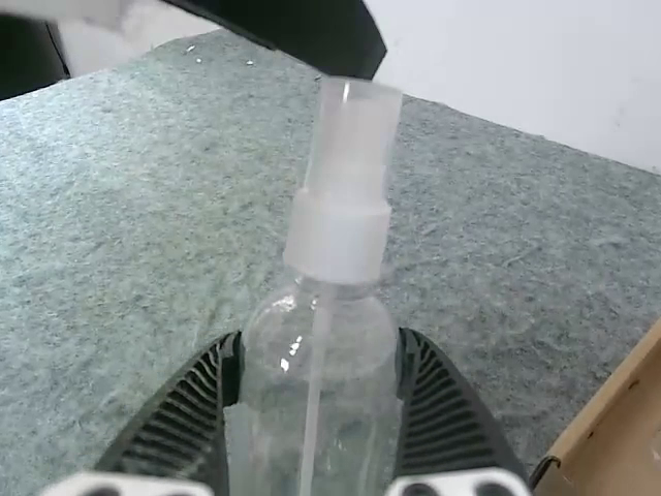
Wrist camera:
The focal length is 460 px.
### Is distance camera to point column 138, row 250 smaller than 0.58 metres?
yes

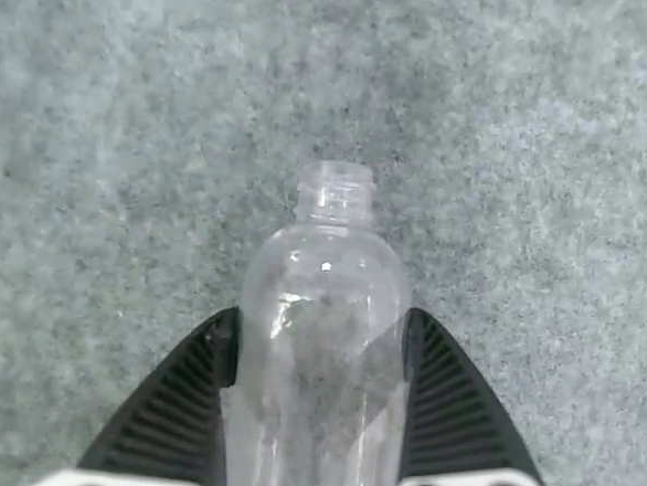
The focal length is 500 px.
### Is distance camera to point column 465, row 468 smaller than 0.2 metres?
yes

